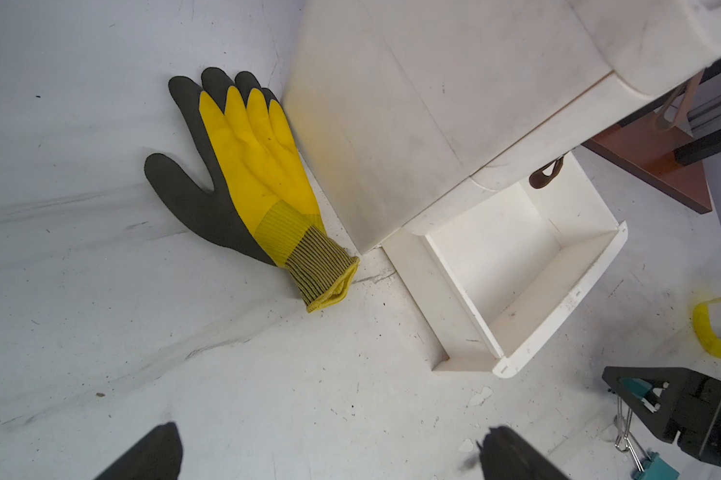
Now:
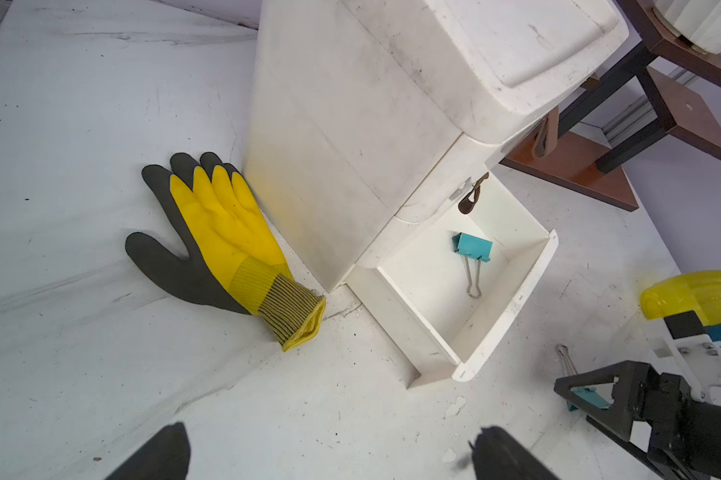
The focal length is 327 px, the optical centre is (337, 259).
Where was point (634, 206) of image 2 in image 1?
[707, 208]
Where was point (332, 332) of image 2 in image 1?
[361, 298]
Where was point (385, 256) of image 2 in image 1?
[439, 224]
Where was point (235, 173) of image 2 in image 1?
[274, 101]
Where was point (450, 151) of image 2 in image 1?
[582, 98]
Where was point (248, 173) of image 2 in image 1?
[289, 103]
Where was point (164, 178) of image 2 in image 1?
[193, 93]
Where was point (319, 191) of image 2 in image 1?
[375, 134]
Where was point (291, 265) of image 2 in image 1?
[324, 218]
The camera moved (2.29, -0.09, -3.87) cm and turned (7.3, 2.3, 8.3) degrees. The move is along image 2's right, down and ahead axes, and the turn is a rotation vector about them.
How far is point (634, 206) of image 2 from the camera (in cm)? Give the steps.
Same point in image 1: (707, 208)
Lens distortion: small
Corrected for the turn = (707, 208) rotated by (-7.3, -2.3, -8.3) degrees = (664, 203)
Disparity in x = 664 − 634 = 30 px
Pixels from centre = 664 − 337 = 327 px
Depth = (focal length × move right − pixels from centre × move ahead) / disparity = (327 × 2.29 − 327 × (-3.87)) / 30 = (748.83 − (-1265.49)) / 30 = 2014.32 / 30 = 67.1 cm
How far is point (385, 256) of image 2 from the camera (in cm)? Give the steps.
Same point in image 1: (439, 224)
Lens distortion: small
Corrected for the turn = (439, 224) rotated by (-7.3, -2.3, -8.3) degrees = (421, 253)
Disparity in x = 421 − 385 = 36 px
Pixels from centre = 421 − 337 = 84 px
Depth = (focal length × move right − pixels from centre × move ahead) / disparity = (327 × 2.29 − 84 × (-3.87)) / 36 = (748.83 − (-325.08)) / 36 = 1073.91 / 36 = 29.8 cm
